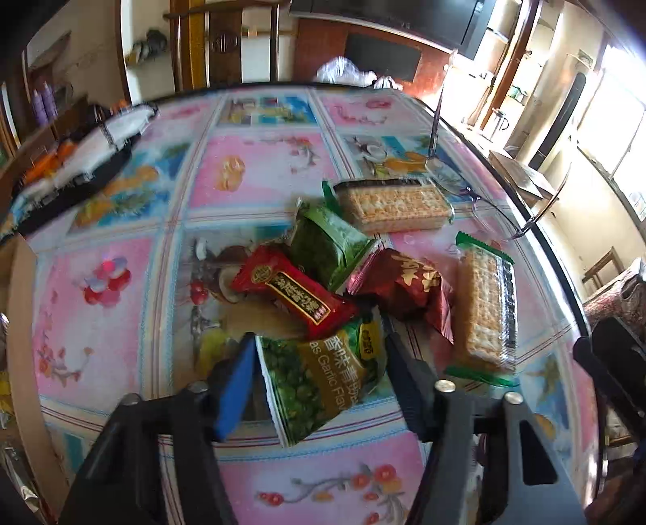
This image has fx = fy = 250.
Prompt: Can you see the dark red foil packet?
Response: Yep.

Prompt: the camera and the green packet at pixel 327,242 more than 29 centimetres apart?
Response: Nope.

Prompt: Find the green garlic-pea bag and give the pixel.
Response: 323,376

Prompt: Where in the image do you see the flowered tablecloth, and how far from the camera (in cm)?
Response: 263,170, 20.3 centimetres

